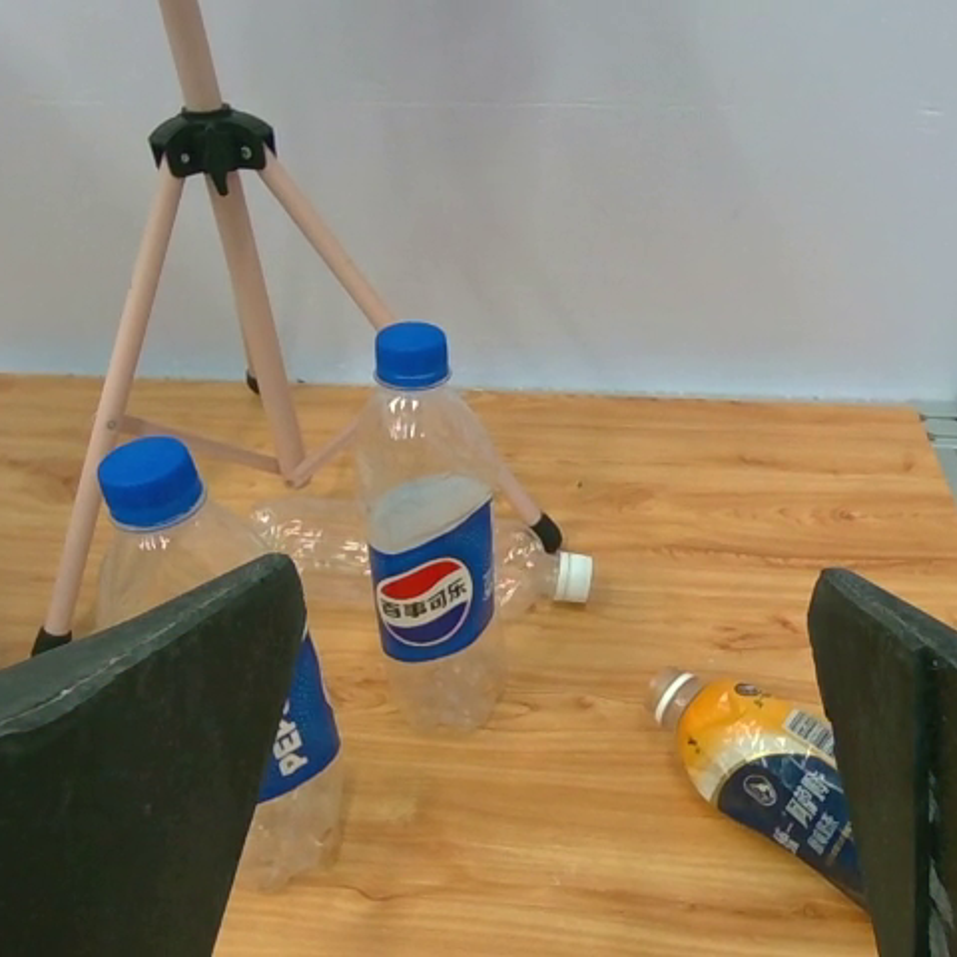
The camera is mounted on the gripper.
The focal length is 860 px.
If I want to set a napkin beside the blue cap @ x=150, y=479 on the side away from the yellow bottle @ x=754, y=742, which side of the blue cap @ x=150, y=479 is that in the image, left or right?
Left.
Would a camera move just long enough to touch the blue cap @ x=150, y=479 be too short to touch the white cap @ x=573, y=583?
Yes.
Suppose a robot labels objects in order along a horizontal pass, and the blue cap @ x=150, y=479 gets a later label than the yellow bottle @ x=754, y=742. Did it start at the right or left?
Right.
